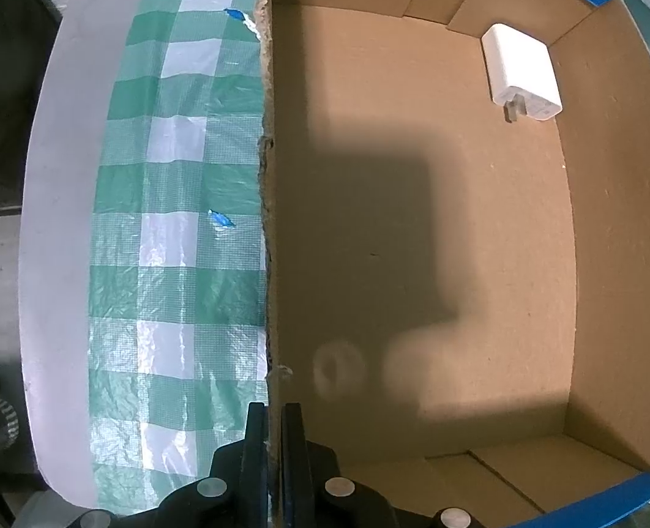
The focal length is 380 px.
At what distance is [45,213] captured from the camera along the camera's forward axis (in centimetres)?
17.8

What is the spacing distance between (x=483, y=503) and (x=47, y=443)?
254mm

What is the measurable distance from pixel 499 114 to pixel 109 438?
0.328 meters

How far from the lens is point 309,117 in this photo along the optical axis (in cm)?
20.7

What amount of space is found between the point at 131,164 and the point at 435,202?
177 mm

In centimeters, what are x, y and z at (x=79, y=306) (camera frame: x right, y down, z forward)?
(-13.7, 2.0, 17.8)

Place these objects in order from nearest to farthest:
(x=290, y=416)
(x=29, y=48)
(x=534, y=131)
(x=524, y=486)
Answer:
(x=290, y=416), (x=524, y=486), (x=534, y=131), (x=29, y=48)

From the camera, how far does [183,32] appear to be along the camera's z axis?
0.658 feet

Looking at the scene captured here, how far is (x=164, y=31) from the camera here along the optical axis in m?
0.198

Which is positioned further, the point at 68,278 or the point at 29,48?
the point at 29,48

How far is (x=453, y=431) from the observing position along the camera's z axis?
20.8 centimetres

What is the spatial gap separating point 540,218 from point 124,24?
31.2 centimetres

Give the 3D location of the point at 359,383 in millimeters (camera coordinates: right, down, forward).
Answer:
(20, 66, 200)

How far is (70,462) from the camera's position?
0.548 feet

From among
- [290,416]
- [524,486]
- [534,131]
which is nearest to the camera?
[290,416]

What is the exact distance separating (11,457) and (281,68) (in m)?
1.195

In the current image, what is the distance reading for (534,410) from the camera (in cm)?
21.9

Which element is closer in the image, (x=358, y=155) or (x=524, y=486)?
(x=524, y=486)

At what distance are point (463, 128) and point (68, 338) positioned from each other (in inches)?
10.83

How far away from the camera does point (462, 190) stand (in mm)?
220

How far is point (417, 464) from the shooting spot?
19.3cm

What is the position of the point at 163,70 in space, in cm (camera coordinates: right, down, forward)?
(-9.4, -12.5, 19.6)

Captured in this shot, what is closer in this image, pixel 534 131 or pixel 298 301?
pixel 298 301
